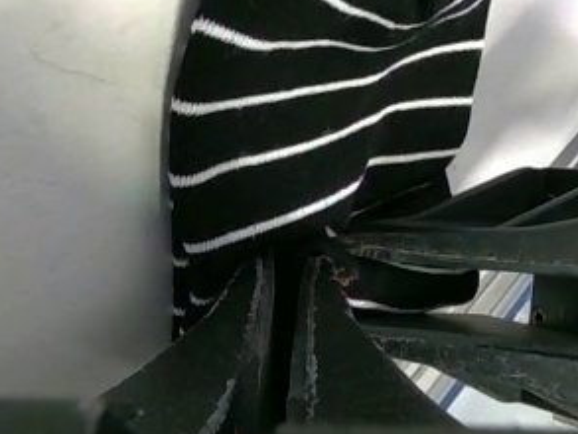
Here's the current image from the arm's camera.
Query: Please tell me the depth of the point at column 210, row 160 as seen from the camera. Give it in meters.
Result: 0.126 meters
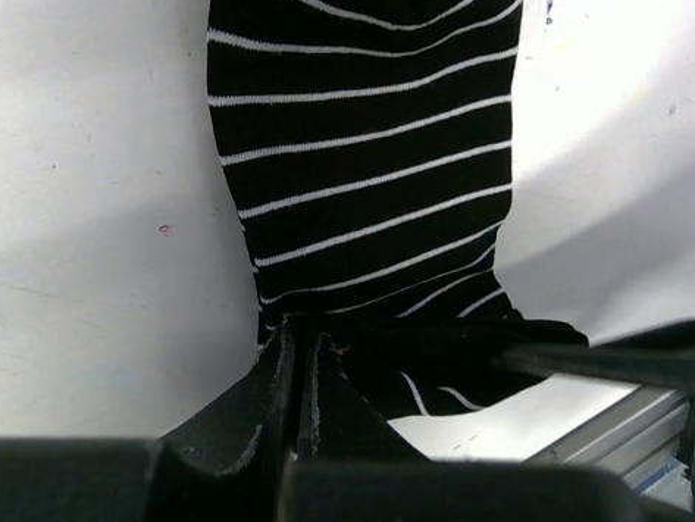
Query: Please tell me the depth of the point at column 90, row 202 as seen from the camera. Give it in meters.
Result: 0.115 meters
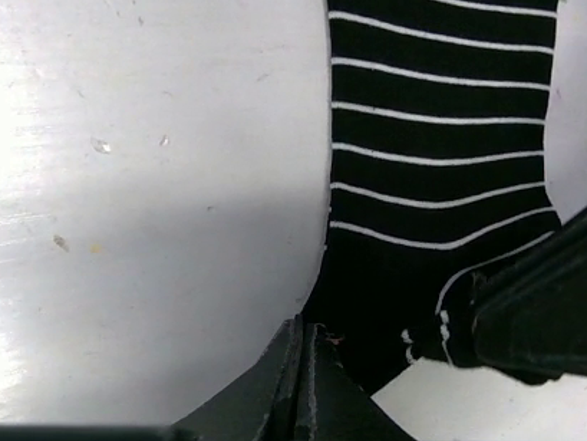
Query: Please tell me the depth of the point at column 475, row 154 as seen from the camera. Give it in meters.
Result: 0.173 meters
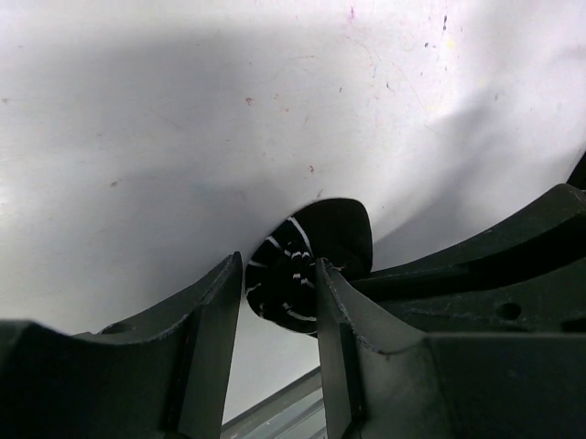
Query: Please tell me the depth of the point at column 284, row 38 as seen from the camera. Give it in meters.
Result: 0.134 meters
